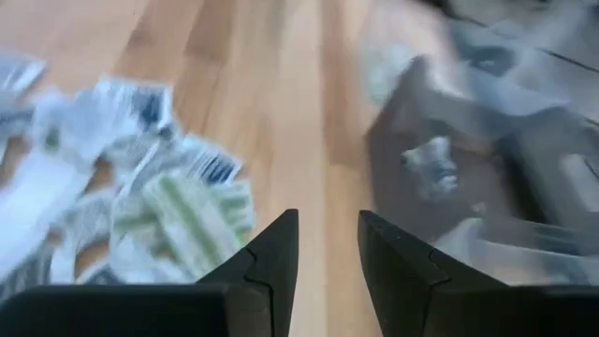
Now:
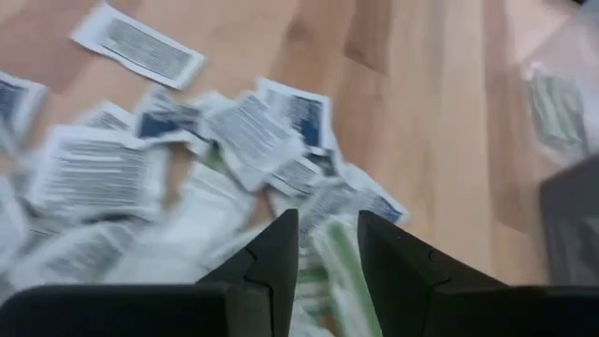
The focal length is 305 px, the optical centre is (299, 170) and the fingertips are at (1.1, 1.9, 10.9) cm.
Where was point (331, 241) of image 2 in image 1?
[163, 191]
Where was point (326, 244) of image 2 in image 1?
[157, 194]
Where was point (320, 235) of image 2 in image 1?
[152, 188]
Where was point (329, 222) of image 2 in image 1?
[161, 177]
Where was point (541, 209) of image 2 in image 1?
[369, 150]
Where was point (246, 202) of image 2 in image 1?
[85, 171]
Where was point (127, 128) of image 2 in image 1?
out of view
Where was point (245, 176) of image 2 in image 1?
[83, 151]
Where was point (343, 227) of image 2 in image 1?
[174, 179]
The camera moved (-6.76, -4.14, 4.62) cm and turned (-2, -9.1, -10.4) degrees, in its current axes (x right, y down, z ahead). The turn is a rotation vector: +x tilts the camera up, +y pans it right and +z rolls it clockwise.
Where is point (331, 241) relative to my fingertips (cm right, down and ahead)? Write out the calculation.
Match in image 1: (163, 191)
Lens distortion: small
With the camera's turn undone = (163, 191) rotated by (2, 9.1, 10.4) degrees = (217, 160)
Shift in x = 217 - 331 = -114 px
Pixels from centre = 217 - 299 = -82 px
Depth = (focal length · move right - pixels from centre · move ahead) / shift = (305 · (-6.76) - (-82) · 4.62) / (-114) = (-2061.8 - (-378.84)) / (-114) = -1682.96 / (-114) = 14.8 cm
Right of the camera = (x - centre x) · depth / focal length = (331 - 299) · 14.8 / 305 = 1.6 cm
Down from the camera = (y - centre y) · depth / focal length = (241 - 170) · 14.8 / 305 = 3.4 cm
Offset = (right, down, depth) - fingertips = (1.6, 3.4, 14.8) - (1.1, 1.9, 10.9) = (0.5, 1.5, 3.9) cm
Would closing now pinch that exact spot? no
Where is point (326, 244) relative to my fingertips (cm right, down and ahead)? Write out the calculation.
Match in image 1: (157, 194)
Lens distortion: small
With the camera's turn undone = (157, 194) rotated by (2, 9.1, 10.4) degrees = (211, 162)
Shift in x = 211 - 326 = -115 px
Pixels from centre = 211 - 299 = -88 px
Depth = (focal length · move right - pixels from centre · move ahead) / shift = (305 · (-6.76) - (-88) · 4.62) / (-115) = (-2061.8 - (-406.56)) / (-115) = -1655.24 / (-115) = 14.4 cm
Right of the camera = (x - centre x) · depth / focal length = (326 - 299) · 14.4 / 305 = 1.3 cm
Down from the camera = (y - centre y) · depth / focal length = (244 - 170) · 14.4 / 305 = 3.5 cm
Offset = (right, down, depth) - fingertips = (1.3, 3.5, 14.4) - (1.1, 1.9, 10.9) = (0.2, 1.6, 3.5) cm
Would closing now pinch that exact spot? no
